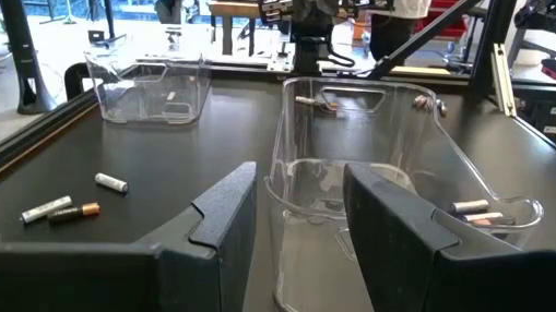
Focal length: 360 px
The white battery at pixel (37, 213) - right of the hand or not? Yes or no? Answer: no
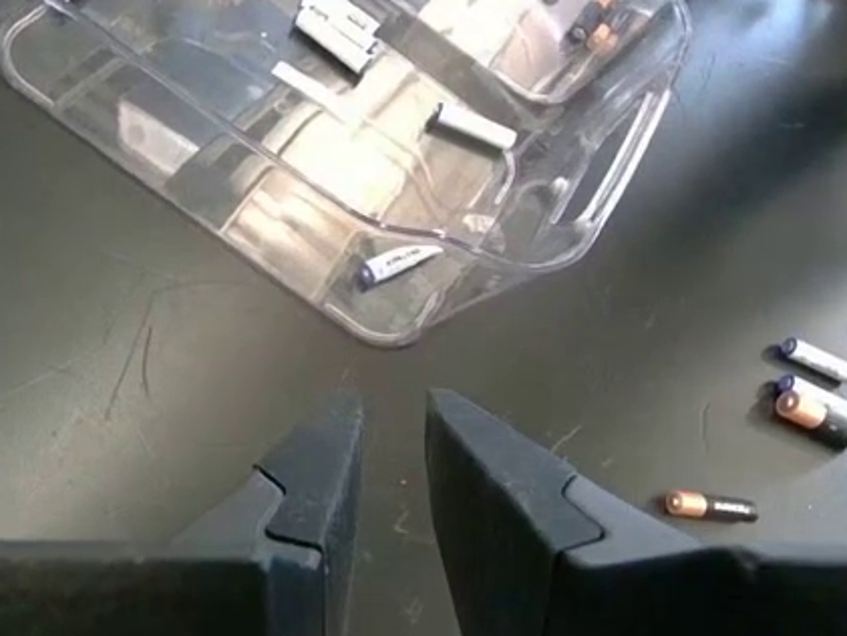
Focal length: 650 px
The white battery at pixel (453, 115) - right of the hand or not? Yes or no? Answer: yes
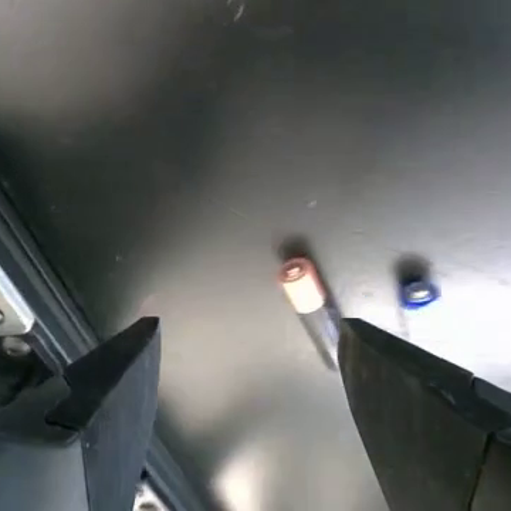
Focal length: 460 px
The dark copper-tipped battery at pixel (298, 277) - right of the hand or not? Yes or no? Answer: yes
